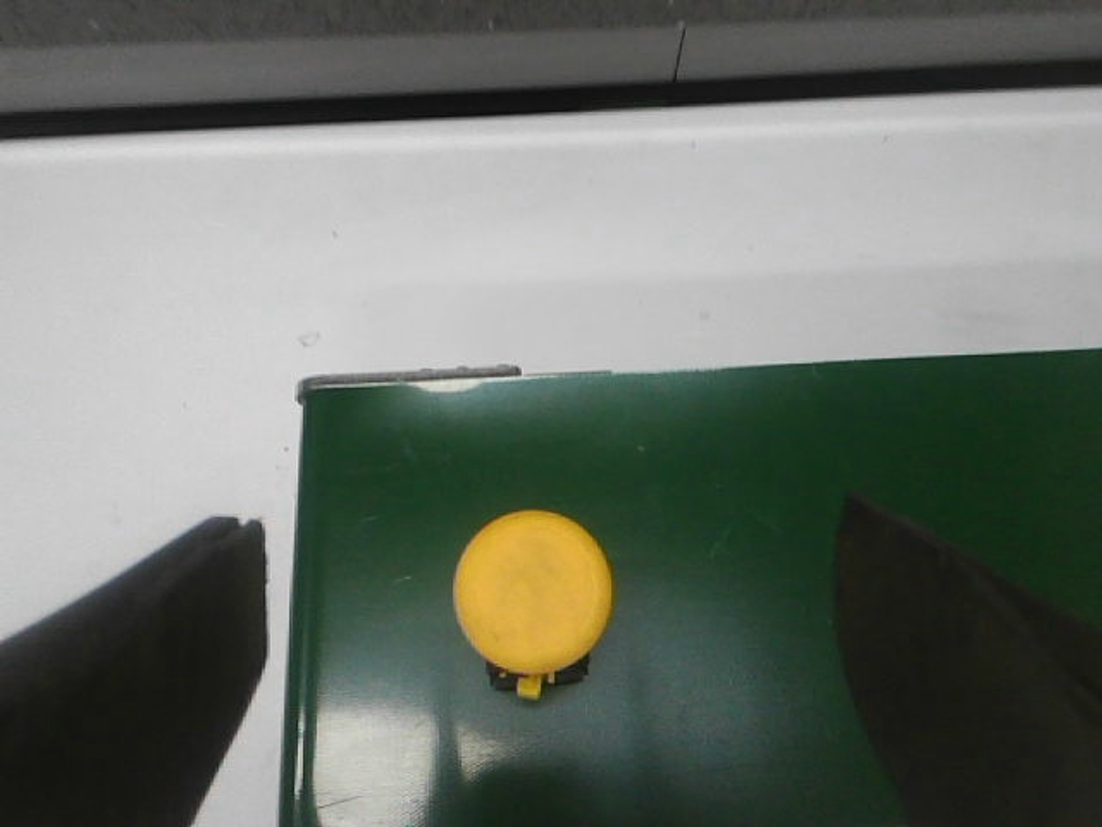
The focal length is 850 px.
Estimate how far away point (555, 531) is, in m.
0.235
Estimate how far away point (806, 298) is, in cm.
38.6
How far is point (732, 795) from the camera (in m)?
0.248
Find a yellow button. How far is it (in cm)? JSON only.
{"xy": [534, 576], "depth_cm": 22.8}
